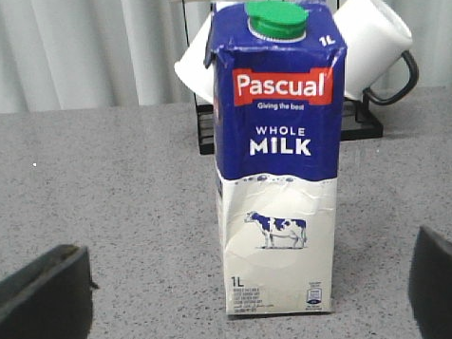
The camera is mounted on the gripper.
Looking at the milk @ (278, 86), how wide is it in inches? 2.8 inches
What's the depth to the milk @ (278, 86) in inches? 10.0 inches
